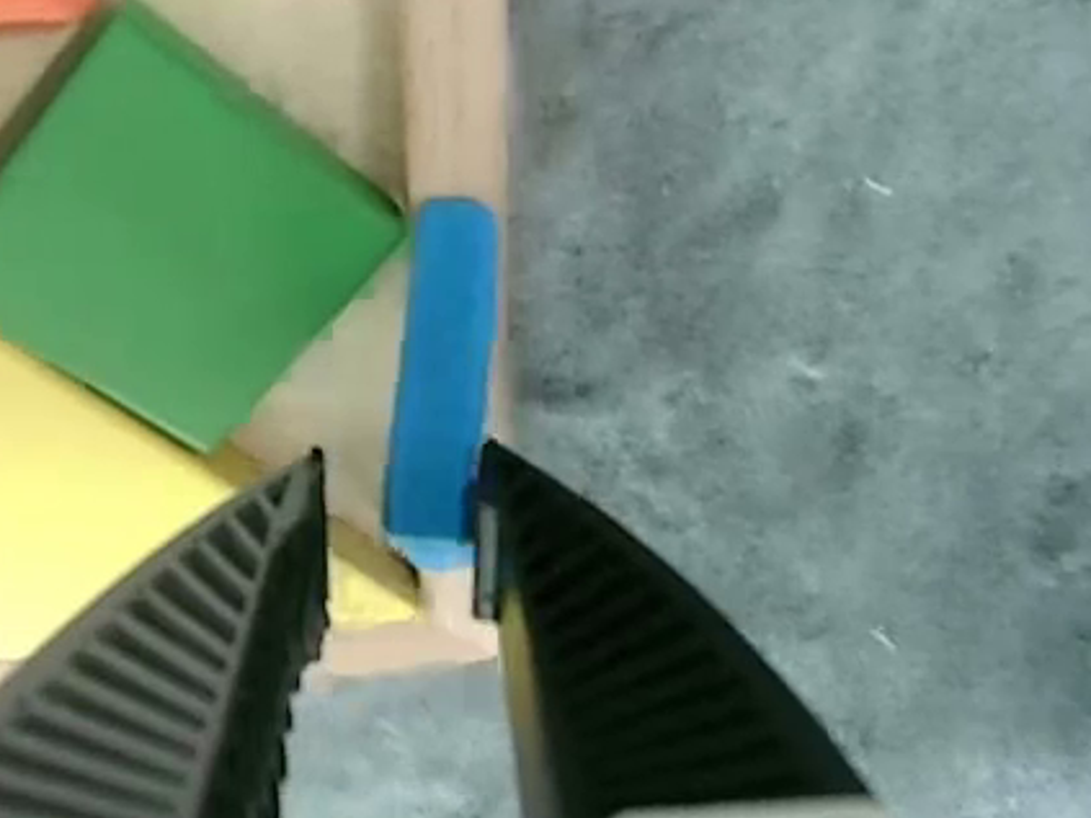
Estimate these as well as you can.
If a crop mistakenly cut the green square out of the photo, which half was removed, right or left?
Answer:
left
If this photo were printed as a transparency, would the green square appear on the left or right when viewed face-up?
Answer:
left
